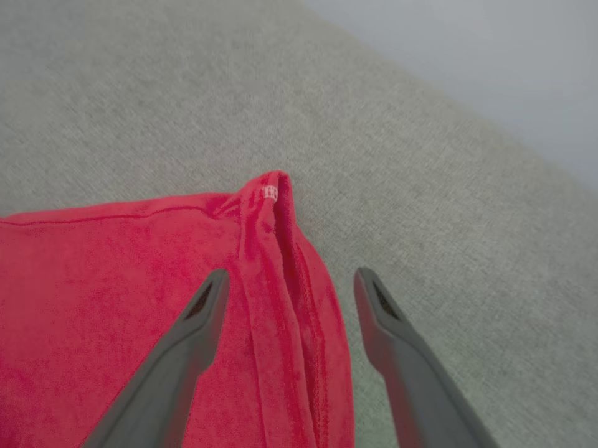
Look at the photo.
The estimated depth of point (100, 87) from the camera is 7.6 in.
From the lens, point (437, 191) is about 7.3 in away.
Of point (249, 335) and point (433, 192), the one farther from the camera is point (433, 192).
The range from the camera to point (351, 322) is 5.9 in.
A straight line from point (10, 27) to point (100, 87) would be 4.1 in long.
